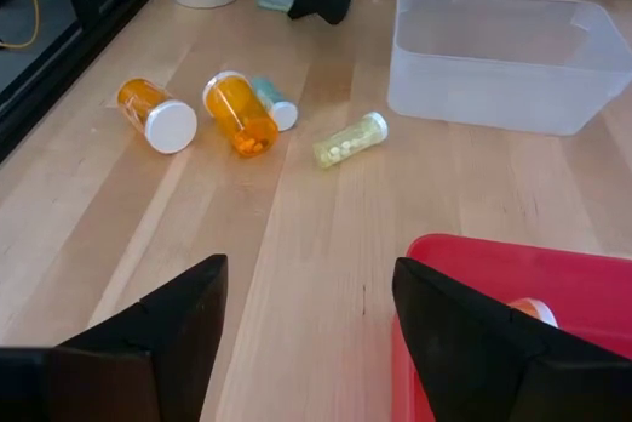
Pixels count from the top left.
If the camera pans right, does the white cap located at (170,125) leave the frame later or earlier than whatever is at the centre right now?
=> Earlier
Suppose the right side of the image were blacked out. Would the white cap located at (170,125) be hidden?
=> No
